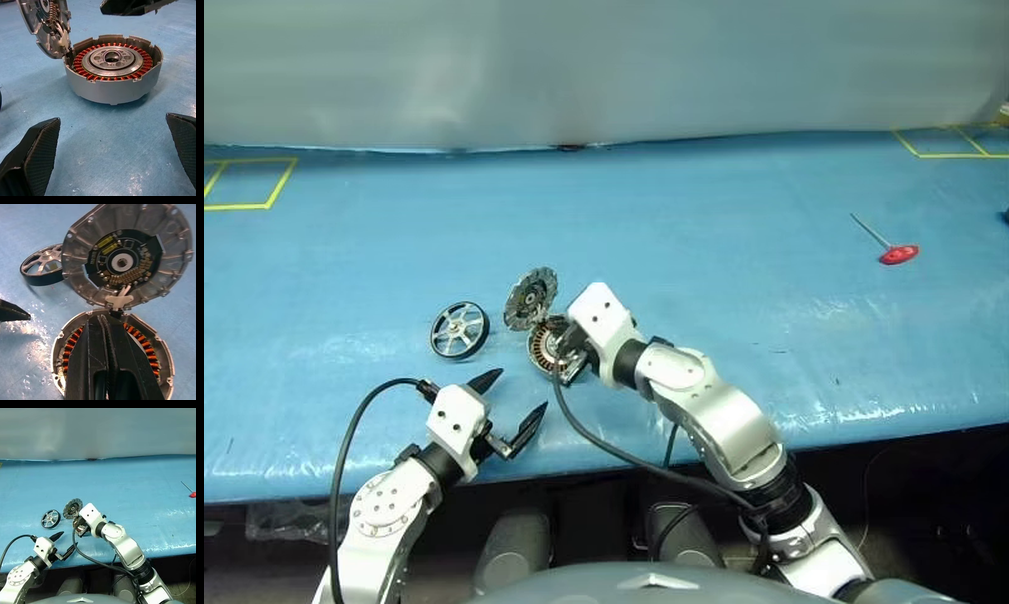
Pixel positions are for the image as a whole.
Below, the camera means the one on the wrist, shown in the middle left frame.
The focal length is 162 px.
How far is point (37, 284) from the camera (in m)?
0.200
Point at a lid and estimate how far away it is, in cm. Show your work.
Pixel: (128, 254)
Edges: (61, 256), (192, 256)
Span in the image = 192 − 61 = 131 px
Actual span ≈ 9.3 cm
Depth = focal length × actual span ÷ span in the image = 162 × 9.3 ÷ 131 = 11.5 cm
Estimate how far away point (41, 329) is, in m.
0.185
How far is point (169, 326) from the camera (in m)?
0.189
